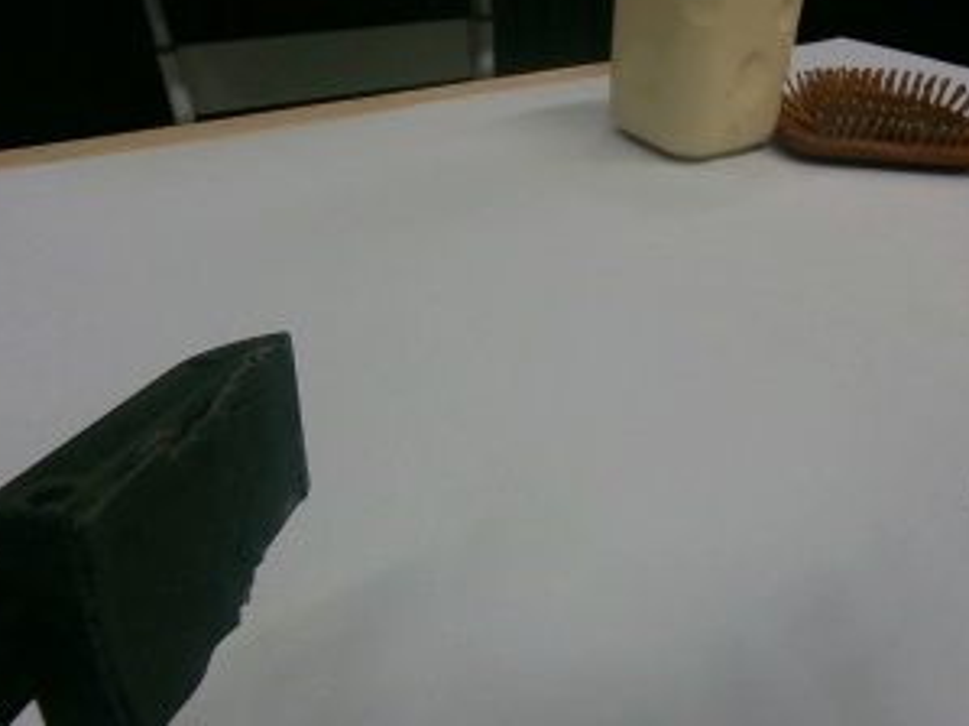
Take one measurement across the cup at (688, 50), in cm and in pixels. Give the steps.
True span ≈ 9.8 cm
Opposite edges: (614, 46), (789, 57)
Apparent span = √((789 - 614)² + (57 - 46)²) = 175 px
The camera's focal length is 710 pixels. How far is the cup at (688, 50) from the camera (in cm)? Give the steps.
Distance from the camera = focal length × true span / apparent span = 710 × 9.8 / 175 = 39.8 cm
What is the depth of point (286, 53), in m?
1.631
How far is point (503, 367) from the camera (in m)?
0.241
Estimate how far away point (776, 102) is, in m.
0.414
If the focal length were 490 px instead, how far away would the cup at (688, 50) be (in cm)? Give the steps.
Distance from the camera = focal length × true span / apparent span = 490 × 9.8 / 175 = 27.4 cm
